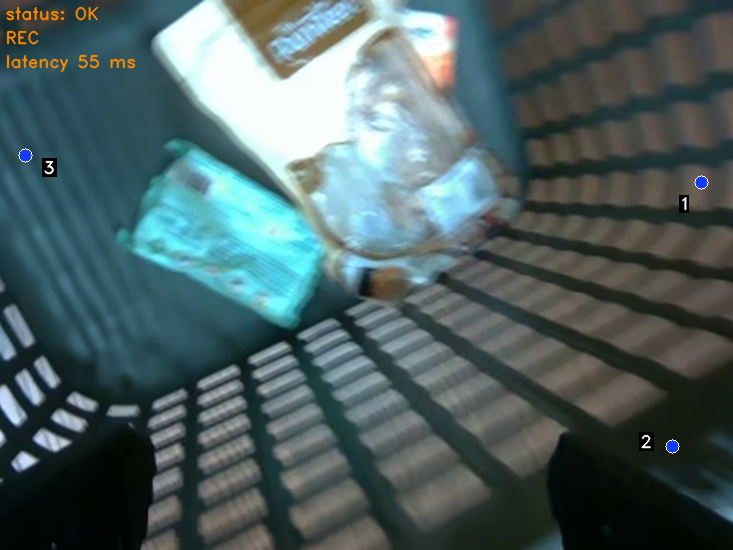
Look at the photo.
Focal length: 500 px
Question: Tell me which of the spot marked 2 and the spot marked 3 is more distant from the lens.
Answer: the spot marked 3

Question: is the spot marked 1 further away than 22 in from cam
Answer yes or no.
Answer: no

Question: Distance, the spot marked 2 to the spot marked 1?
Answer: around 6.4 in

